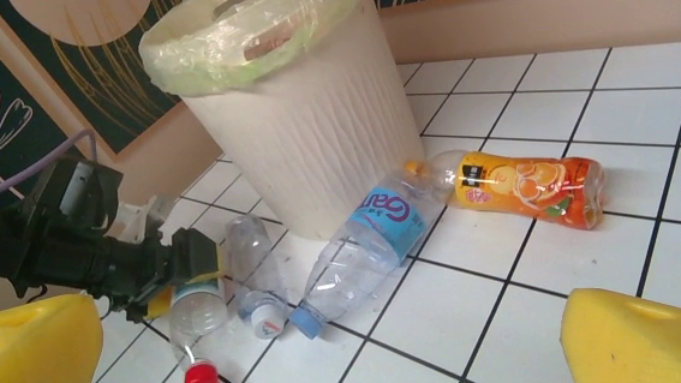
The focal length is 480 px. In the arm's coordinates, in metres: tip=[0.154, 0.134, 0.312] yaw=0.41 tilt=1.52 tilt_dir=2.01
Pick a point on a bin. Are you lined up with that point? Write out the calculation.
Bin: pixel (296, 113)
Where the gripper would land, going straight down: below the picture
Gap right in the picture ≈ -0.081 m
Gap up in the picture ≈ 0.360 m
Picture right, in the arm's axes = (cos(yaw), sin(yaw)) = (cos(0.41), sin(0.41)) = (0.917, 0.399)
Picture up, in the arm's axes = (-sin(yaw), cos(yaw)) = (-0.399, 0.917)
Move = gap right × picture right + gap up × picture up = -0.081 × (0.917, 0.399) + 0.360 × (-0.399, 0.917) = (-0.218, 0.298) m
Goal = tip + move = (0.154, 0.134) + (-0.218, 0.298) = (-0.064, 0.432) m
Length of the move = √((-0.218)² + 0.298²) = 0.369 m
Lined up (within 0.02 m)? 0.369 ≥ 0.02, so no
